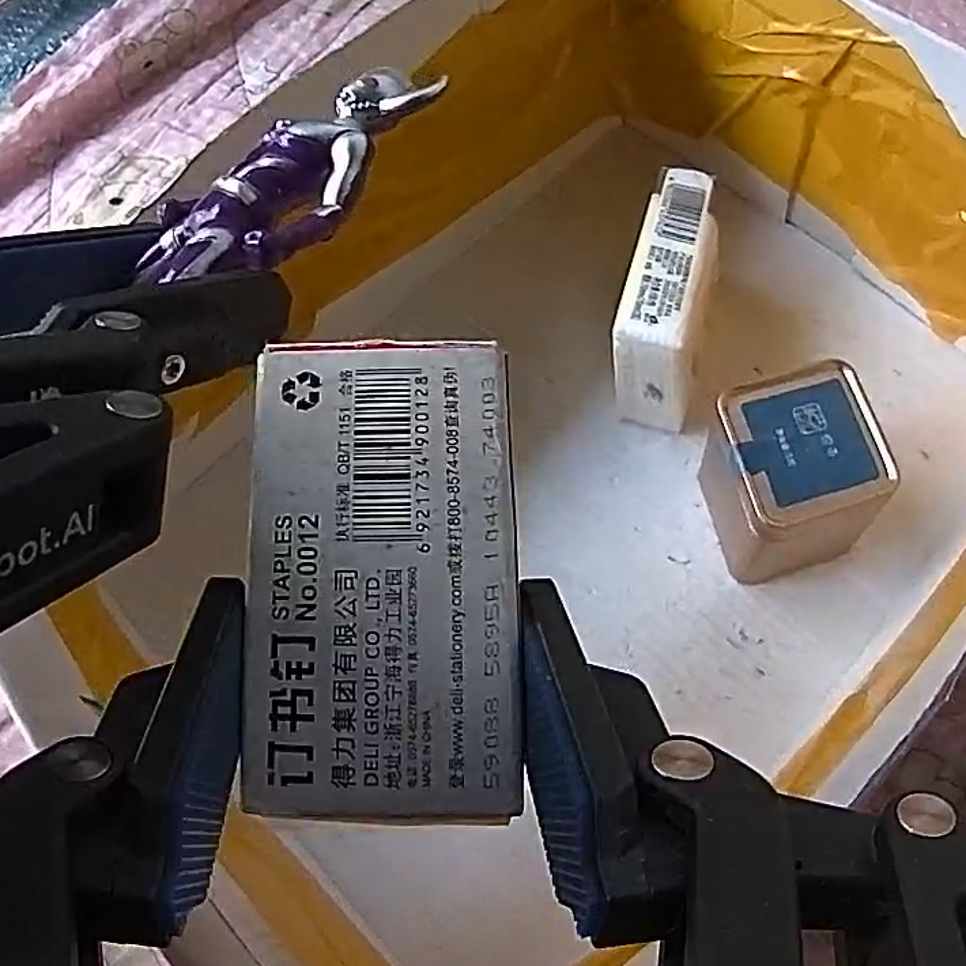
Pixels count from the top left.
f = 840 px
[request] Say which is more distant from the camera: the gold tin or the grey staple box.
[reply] gold tin
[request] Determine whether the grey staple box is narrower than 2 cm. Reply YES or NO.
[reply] NO
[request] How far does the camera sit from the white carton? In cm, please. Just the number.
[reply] 24.5
